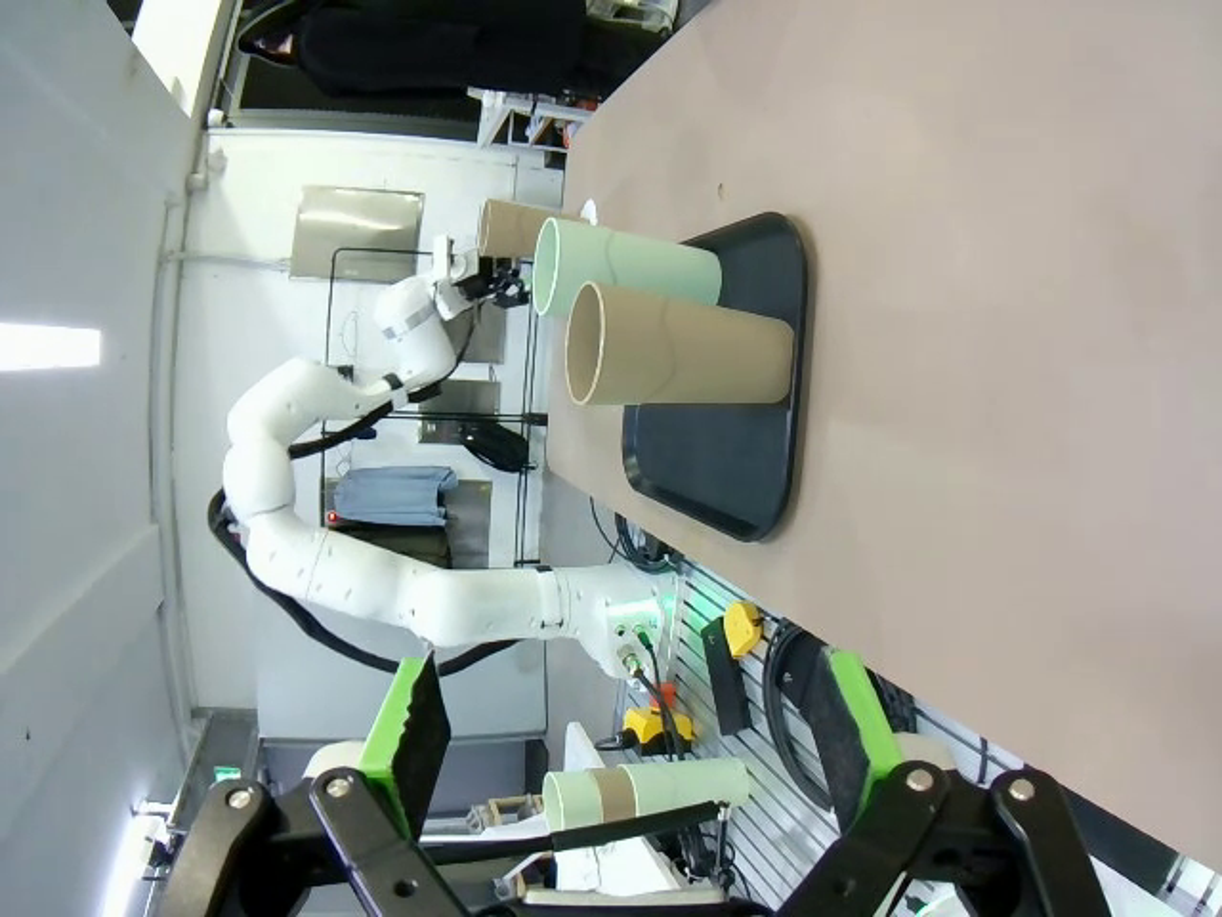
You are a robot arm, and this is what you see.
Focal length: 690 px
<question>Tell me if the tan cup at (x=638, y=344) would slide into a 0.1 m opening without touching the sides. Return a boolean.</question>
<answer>True</answer>
